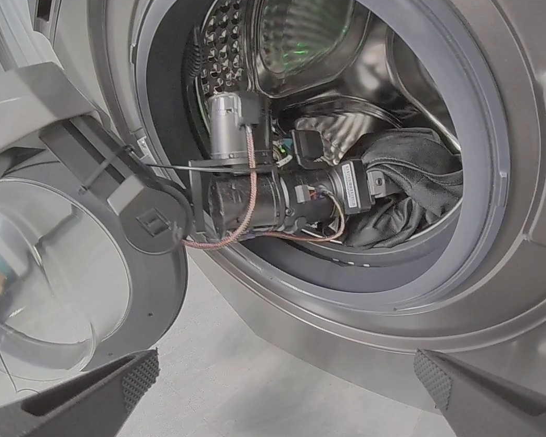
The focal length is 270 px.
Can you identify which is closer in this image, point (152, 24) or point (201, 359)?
point (152, 24)

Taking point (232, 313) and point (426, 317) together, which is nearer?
point (426, 317)

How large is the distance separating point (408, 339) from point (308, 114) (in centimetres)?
42.4

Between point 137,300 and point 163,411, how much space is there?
443 millimetres

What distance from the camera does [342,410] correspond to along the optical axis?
0.44 m

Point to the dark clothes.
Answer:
(414, 175)

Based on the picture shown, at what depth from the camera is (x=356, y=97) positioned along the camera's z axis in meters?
0.41

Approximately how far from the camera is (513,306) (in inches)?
5.64

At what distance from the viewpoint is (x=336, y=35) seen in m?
0.36

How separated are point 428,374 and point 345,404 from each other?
479mm

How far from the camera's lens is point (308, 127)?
527 millimetres

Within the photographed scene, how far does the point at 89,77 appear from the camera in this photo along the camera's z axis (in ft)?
0.91

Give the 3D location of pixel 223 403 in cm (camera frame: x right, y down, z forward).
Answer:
(-11.6, 42.9, 54.8)

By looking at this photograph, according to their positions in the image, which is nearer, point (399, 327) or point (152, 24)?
point (152, 24)

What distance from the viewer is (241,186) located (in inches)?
8.55

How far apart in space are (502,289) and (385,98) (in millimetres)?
333

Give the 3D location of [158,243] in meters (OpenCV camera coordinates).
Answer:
(-0.090, 0.019, 0.203)

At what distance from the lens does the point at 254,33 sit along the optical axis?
447mm
